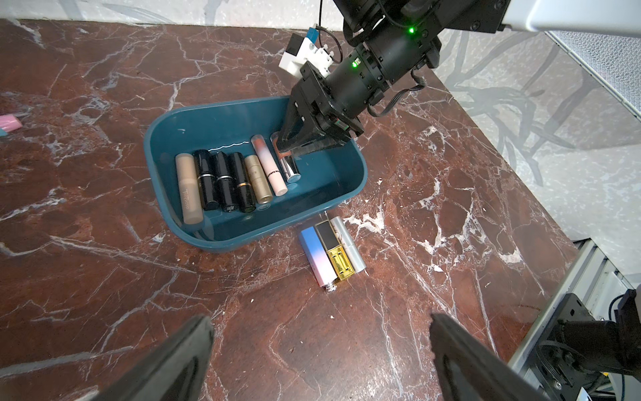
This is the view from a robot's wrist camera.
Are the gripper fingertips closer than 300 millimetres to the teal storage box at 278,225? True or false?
true
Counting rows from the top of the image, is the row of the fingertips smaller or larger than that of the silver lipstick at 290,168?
larger
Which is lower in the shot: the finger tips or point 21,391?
point 21,391
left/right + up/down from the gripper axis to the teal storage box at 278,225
42 millimetres left, then 40 millimetres down
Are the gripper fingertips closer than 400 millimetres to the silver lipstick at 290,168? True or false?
true
